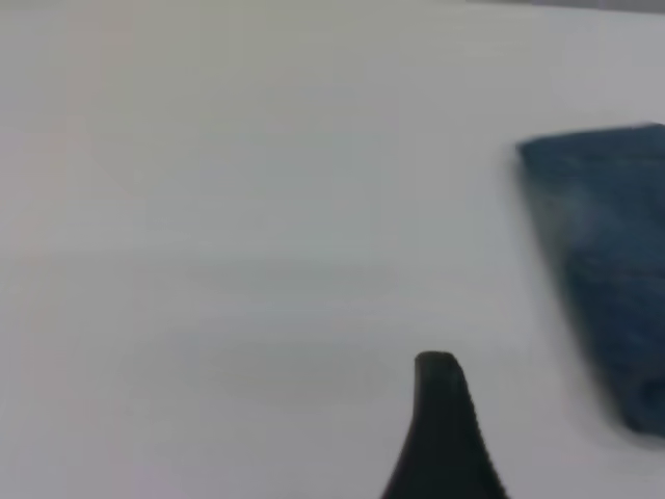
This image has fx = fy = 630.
what is distance of the surface at column 318, row 184 to the camera
A) 79.4 centimetres
B) 51.7 centimetres
B
Between the surface at column 50, row 381 and the surface at column 319, row 86, which is nearer the lens?
A) the surface at column 319, row 86
B) the surface at column 50, row 381
B
What's the range from the camera to the pants near column 613, row 270?
A) 47.2 centimetres
B) 23.4 centimetres
A
Please tell me the depth of the surface at column 51, row 178 as seen from the camera.
A) 50.7 centimetres
B) 224.2 centimetres
C) 106.6 centimetres
D) 471.2 centimetres
A
Farther one, the surface at column 524, row 414 or the surface at column 408, row 49?
A) the surface at column 524, row 414
B) the surface at column 408, row 49
B
Give me the depth of the surface at column 108, row 319.
A) 12.4 centimetres
B) 83.6 centimetres
C) 23.4 centimetres
D) 44.2 centimetres
D
Using depth, how far is the surface at column 50, row 381 from the pants near column 613, row 270?
A) 22.4 centimetres
B) 39.9 centimetres
B
